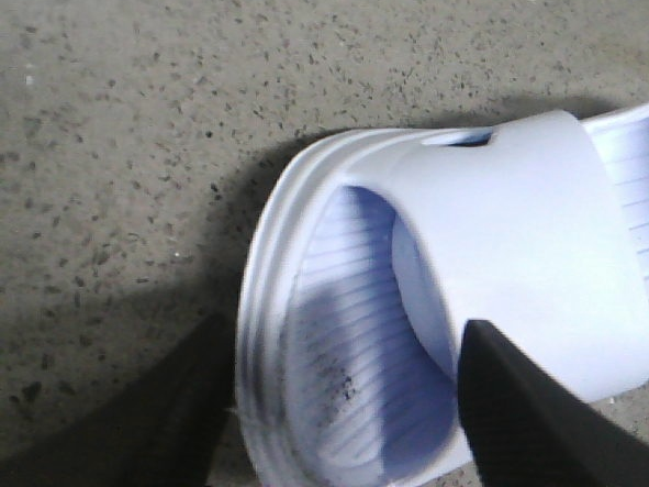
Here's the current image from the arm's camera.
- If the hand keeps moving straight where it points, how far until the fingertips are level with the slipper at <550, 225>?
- roughly 1.8 inches
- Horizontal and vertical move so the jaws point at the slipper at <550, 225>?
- right 2.3 inches, up 0.4 inches
